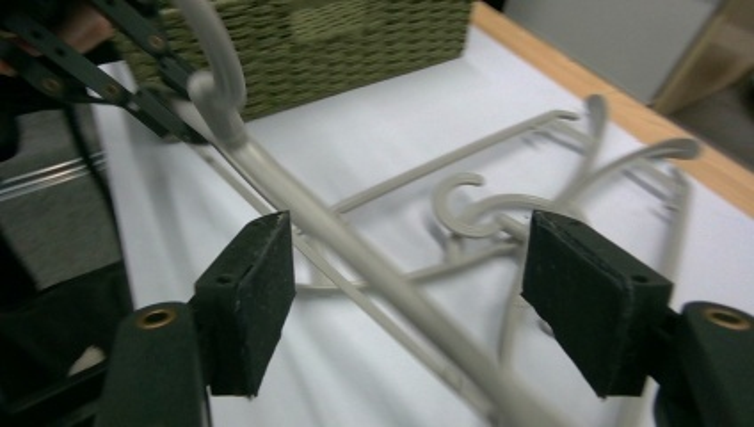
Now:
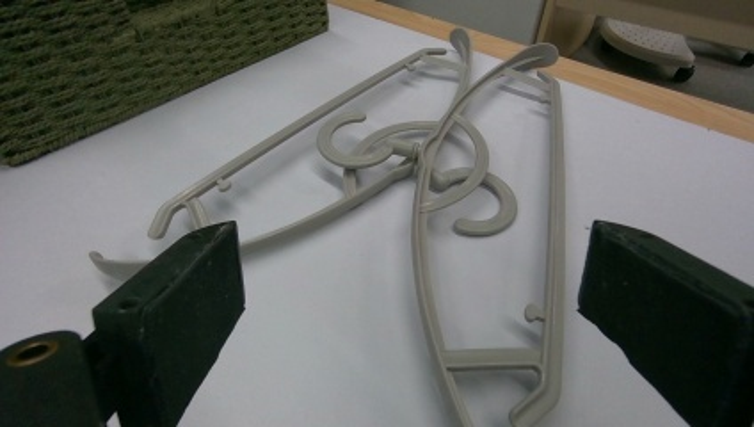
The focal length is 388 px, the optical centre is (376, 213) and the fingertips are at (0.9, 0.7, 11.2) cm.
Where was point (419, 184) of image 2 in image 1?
[520, 268]
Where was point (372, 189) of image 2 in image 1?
[473, 260]
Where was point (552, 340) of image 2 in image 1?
out of view
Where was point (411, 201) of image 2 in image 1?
[509, 283]
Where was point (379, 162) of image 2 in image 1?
[486, 236]
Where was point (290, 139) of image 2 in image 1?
[408, 185]
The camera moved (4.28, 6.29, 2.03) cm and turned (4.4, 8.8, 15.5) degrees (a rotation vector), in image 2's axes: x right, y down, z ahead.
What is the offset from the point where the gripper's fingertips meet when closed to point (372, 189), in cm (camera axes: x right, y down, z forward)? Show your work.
Same point in image 1: (473, 260)
Lens distortion: small
Corrected for the turn = (473, 260) rotated by (-4.4, -8.8, -15.5) degrees = (426, 269)
Shift in y = 269 - 189 = 80 px
Pixels from centre = 269 - 213 = 56 px
Depth = (focal length * move down - pixels from centre * move ahead) / shift = (388 * 6.29 - 56 * 2.03) / 80 = (2440.52 - 113.68) / 80 = 2326.84 / 80 = 29.1 cm
Right of the camera = (x - centre x) * depth / focal length = (372 - 376) * 29.1 / 388 = -0.3 cm
Down from the camera = (y - centre y) * depth / focal length = (189 - 213) * 29.1 / 388 = -1.8 cm
Offset = (right, down, depth) - fingertips = (-0.3, -1.8, 29.1) - (0.9, 0.7, 11.2) = (-1.2, -2.5, 17.9) cm
Would the fingertips close on that exact spot? no
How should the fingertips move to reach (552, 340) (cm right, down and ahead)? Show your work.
Same point in image 1: out of view, so can't triangulate
Depth ~ 19.7 cm
Right of the camera = (x - centre x) * depth / focal length = (552 - 376) * 19.7 / 388 = 8.9 cm
Down from the camera = (y - centre y) * depth / focal length = (340 - 213) * 19.7 / 388 = 6.4 cm
Offset = (right, down, depth) - fingertips = (8.9, 6.4, 19.7) - (0.9, 0.7, 11.2) = (8.0, 5.7, 8.5) cm
Would the fingertips close on that exact spot? no
